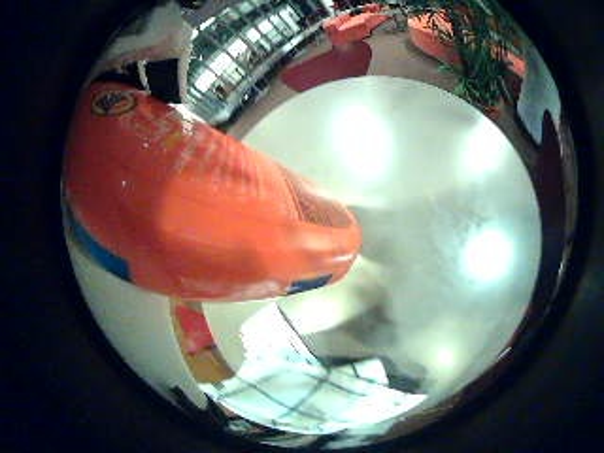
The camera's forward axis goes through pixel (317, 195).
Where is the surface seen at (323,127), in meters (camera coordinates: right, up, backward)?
(0.007, 0.143, -0.306)

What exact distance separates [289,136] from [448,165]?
351 mm

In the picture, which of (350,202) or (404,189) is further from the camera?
(350,202)

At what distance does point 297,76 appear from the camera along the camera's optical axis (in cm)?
64.5

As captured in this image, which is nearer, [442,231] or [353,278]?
[442,231]

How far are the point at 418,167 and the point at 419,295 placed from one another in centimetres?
17.0

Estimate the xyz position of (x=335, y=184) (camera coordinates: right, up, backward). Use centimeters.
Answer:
(2.5, 1.1, -23.9)

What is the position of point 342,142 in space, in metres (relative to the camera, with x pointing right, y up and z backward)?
(0.042, 0.092, -0.262)

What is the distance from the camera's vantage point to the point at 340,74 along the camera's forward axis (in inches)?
21.75

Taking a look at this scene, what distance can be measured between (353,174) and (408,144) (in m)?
0.100

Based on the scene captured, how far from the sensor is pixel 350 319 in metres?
0.150

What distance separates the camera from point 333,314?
163 millimetres

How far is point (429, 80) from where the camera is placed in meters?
1.047

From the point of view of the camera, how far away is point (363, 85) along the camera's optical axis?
0.966ft

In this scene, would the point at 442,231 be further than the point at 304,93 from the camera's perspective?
No

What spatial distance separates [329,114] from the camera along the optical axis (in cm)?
31.5

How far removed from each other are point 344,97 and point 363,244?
1.085 feet

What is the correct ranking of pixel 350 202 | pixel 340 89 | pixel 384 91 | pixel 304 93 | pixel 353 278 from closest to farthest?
pixel 353 278
pixel 350 202
pixel 384 91
pixel 340 89
pixel 304 93

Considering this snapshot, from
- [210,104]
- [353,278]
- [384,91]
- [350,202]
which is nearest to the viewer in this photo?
[353,278]

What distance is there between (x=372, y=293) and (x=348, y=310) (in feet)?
0.142

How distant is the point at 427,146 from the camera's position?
17.7cm

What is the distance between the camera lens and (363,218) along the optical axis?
0.195 m

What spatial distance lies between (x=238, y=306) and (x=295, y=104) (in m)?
0.597
